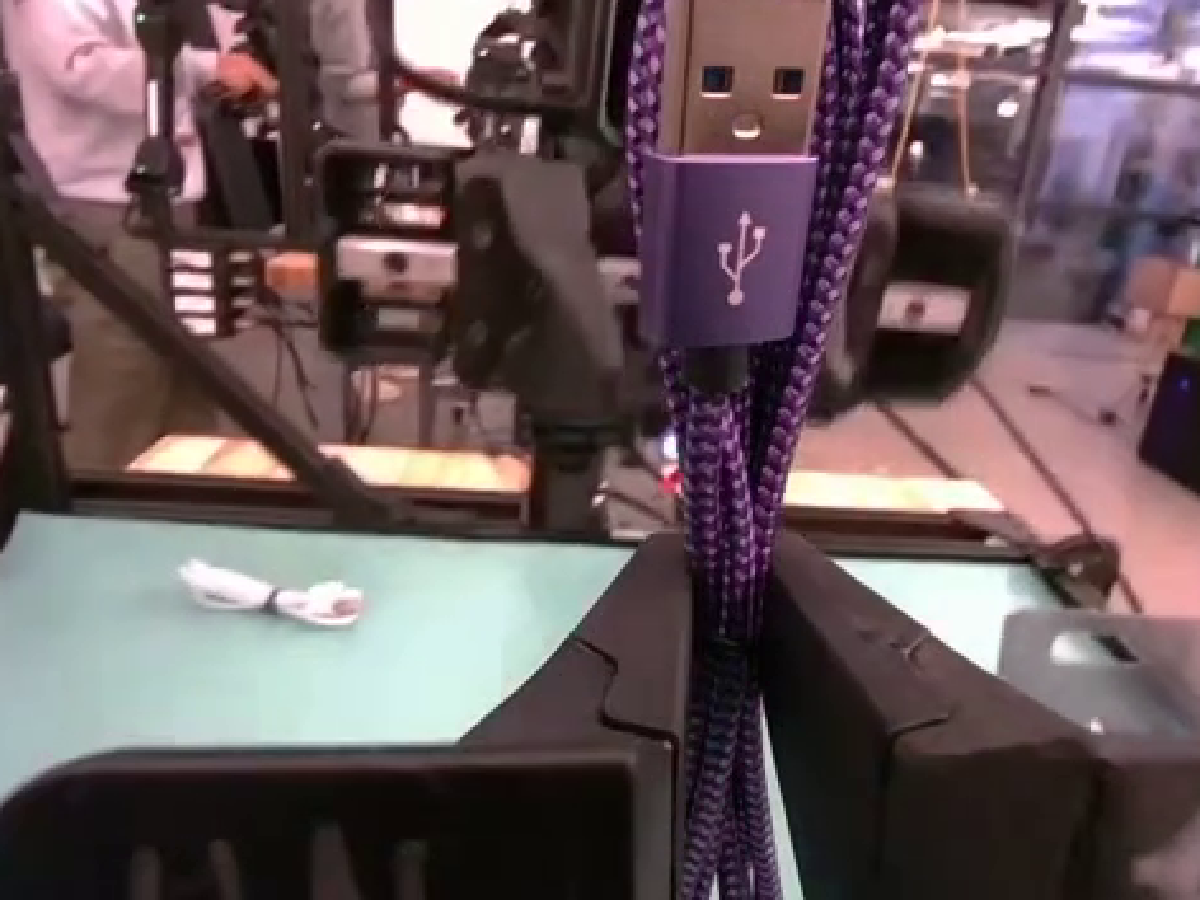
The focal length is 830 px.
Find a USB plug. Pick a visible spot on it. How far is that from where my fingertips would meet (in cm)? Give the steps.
Where the fingertips would meet: pixel (742, 574), depth ~ 10.9 cm
USB plug: pixel (728, 171), depth ~ 7.9 cm
Ahead = object depth - fingertip depth = 7.9 - 10.9 = -3.0 cm
Right of the fingertips ~ -0.4 cm
Down from the fingertips ~ -4.4 cm
Total distance = sqrt(ahead**2 + right**2 + down**2) = sqrt((-3.0)**2 + (-0.4)**2 + (-4.4)**2) = 5.3 cm
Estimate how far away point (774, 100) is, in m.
0.079
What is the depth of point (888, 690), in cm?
6.4
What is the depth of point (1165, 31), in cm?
458.0
